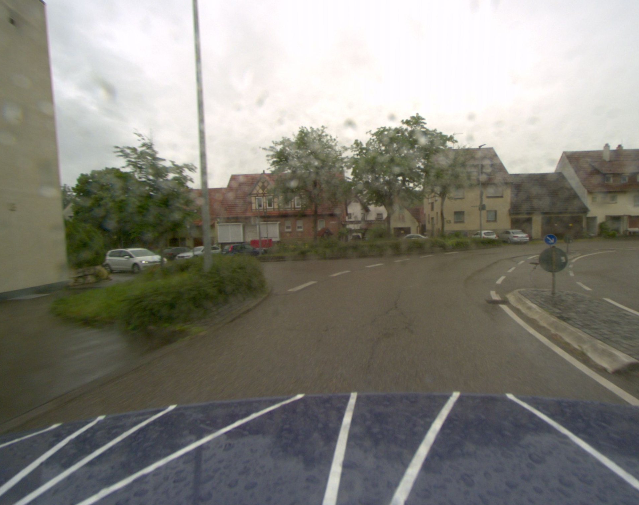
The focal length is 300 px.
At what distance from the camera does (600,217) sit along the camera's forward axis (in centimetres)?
3113

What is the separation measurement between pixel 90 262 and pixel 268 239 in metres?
21.0

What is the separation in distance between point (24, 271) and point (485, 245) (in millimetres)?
25734

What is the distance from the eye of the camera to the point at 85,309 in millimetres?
6692

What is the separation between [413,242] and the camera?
2105 cm

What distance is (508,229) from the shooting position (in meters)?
33.2

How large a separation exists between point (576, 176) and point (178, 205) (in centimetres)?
4340

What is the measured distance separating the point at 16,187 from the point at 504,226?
38.5 meters

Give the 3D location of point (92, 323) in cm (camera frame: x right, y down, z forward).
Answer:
(-420, 132, 634)

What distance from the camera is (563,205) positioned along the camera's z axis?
31920 millimetres

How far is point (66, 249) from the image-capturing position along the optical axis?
492 inches

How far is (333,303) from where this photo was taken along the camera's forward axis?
24.6 feet

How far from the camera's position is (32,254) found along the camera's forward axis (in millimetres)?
10718

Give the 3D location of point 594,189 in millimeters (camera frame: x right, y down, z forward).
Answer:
(31524, -7177, 30779)

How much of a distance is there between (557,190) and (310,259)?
108 feet

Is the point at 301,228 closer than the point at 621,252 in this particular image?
No

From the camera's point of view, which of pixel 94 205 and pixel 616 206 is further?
pixel 94 205

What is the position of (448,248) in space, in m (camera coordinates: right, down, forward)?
(9.79, -0.33, 21.58)

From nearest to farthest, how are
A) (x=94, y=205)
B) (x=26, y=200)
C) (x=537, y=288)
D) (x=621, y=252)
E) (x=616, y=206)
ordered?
(x=537, y=288) → (x=26, y=200) → (x=621, y=252) → (x=616, y=206) → (x=94, y=205)

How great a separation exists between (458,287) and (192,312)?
7.39 m

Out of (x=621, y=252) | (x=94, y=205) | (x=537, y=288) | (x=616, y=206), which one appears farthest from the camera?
(x=94, y=205)

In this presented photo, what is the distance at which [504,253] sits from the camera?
19607mm

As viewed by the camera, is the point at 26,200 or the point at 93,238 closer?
the point at 26,200
